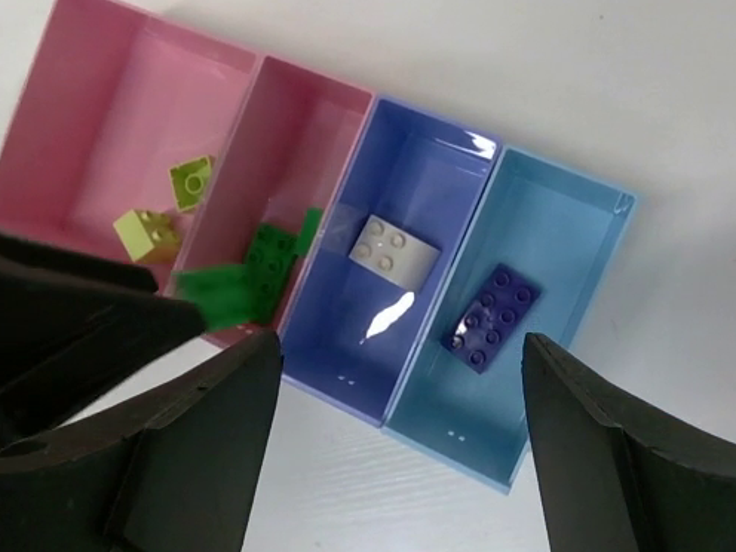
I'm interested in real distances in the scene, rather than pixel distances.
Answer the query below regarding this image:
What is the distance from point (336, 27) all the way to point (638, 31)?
0.201 meters

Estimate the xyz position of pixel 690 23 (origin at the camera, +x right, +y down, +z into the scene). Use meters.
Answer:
(0.199, -0.157, 0.339)

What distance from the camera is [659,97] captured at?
34.4 centimetres

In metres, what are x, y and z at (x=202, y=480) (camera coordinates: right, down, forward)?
(-0.028, 0.035, 0.102)

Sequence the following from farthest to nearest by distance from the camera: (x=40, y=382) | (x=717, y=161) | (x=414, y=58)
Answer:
(x=414, y=58) > (x=717, y=161) > (x=40, y=382)

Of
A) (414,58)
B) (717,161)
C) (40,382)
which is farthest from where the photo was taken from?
(414,58)

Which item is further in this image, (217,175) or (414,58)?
(414,58)

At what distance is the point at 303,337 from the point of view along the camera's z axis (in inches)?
14.30

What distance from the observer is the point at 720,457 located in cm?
6.8

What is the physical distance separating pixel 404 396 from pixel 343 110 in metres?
0.198

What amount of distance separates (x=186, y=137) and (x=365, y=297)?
0.178 m

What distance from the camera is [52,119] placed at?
410 mm

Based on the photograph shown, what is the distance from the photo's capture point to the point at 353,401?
325mm

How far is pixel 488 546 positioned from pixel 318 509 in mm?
116

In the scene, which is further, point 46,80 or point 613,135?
point 46,80

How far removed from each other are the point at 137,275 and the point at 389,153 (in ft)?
0.568

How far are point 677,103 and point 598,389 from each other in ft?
1.017

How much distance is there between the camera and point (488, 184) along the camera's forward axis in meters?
0.298

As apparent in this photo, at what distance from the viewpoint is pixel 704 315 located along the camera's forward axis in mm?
333

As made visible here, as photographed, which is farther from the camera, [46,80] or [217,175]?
[46,80]

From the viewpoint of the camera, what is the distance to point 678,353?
337mm

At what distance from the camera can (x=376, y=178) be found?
364mm

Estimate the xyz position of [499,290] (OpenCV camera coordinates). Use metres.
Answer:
(0.082, 0.009, 0.357)
